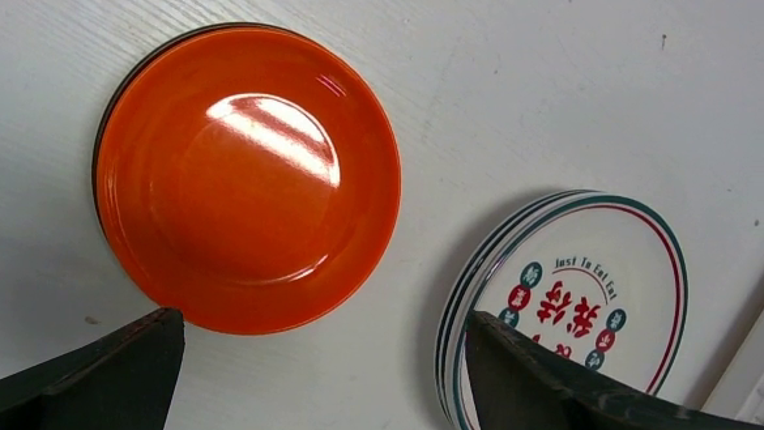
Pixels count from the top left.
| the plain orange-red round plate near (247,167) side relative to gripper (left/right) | left |
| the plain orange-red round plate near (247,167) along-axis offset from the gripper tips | 12.1 centimeters |
